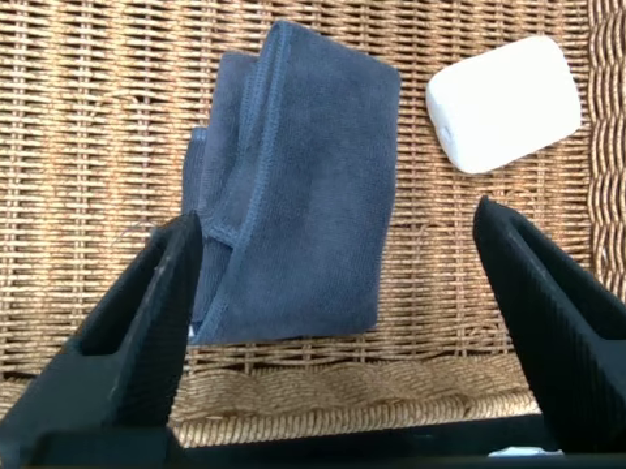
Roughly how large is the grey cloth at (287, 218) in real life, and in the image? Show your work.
Actual span ≈ 13.9 cm
Endpoints: (281, 338), (297, 24)
Span in the image = √((297 - 281)² + (338 - 24)²) = 314 px
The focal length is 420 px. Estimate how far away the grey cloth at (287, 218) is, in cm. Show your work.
Depth = focal length × actual span / span in the image = 420 × 13.9 / 314 = 18.6 cm
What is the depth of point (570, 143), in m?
0.262
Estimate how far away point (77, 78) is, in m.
0.199
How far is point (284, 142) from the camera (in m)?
0.178
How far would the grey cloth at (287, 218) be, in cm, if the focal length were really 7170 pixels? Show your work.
Depth = focal length × actual span / span in the image = 7170 × 13.9 / 314 = 317.4 cm
